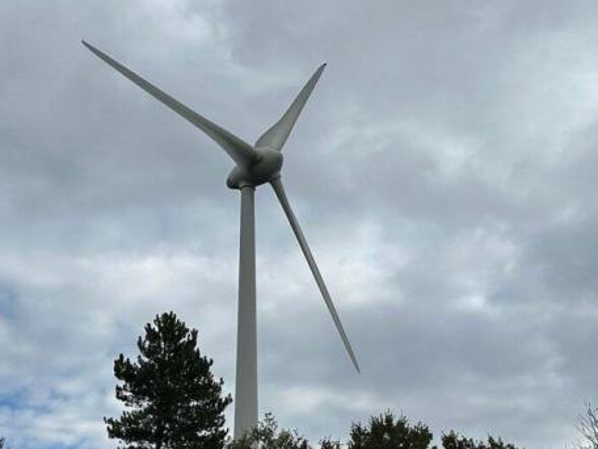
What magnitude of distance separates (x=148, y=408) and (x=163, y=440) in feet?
6.39

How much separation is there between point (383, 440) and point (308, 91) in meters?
31.3

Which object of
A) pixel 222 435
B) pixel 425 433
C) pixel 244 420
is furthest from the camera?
pixel 425 433

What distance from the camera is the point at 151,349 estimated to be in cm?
5022

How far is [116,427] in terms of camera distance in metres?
47.5

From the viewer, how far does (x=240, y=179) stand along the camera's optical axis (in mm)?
47706

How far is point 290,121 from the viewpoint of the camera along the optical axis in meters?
49.8

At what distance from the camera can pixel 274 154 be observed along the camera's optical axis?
1865 inches

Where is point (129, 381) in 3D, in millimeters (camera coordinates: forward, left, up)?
(49198, 9784, -9031)

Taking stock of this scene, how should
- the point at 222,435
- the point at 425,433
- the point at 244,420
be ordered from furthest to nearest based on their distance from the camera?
the point at 425,433 → the point at 222,435 → the point at 244,420

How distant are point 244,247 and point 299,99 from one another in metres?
10.4

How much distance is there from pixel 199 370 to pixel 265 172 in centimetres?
1234

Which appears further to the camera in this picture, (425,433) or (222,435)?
(425,433)

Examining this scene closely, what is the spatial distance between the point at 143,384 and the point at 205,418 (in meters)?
4.07

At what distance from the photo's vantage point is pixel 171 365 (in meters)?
49.3

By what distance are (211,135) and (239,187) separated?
3265 millimetres

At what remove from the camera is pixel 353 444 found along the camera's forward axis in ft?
229

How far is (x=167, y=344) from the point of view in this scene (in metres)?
50.4

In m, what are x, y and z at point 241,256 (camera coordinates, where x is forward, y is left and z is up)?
(45.36, 3.02, -1.71)

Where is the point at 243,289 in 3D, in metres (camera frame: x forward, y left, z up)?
(44.31, 2.89, -3.37)

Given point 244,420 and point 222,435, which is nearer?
point 244,420

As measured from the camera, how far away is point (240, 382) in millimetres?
41925
